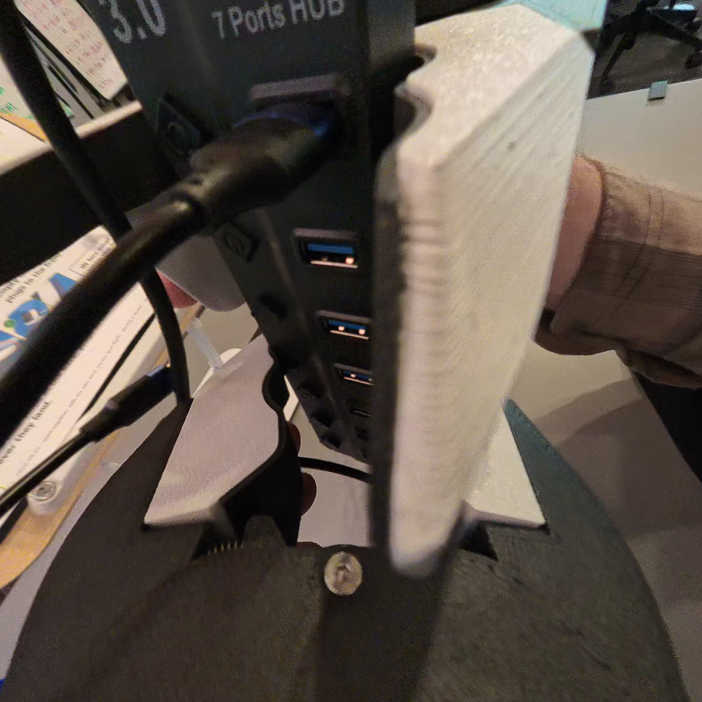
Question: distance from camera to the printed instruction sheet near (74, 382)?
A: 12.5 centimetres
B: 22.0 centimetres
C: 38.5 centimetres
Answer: B

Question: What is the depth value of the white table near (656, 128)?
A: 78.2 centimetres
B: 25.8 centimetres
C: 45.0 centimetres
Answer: C

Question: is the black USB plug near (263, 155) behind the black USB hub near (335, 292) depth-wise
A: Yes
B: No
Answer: B

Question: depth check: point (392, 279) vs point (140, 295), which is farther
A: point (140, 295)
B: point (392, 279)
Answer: A

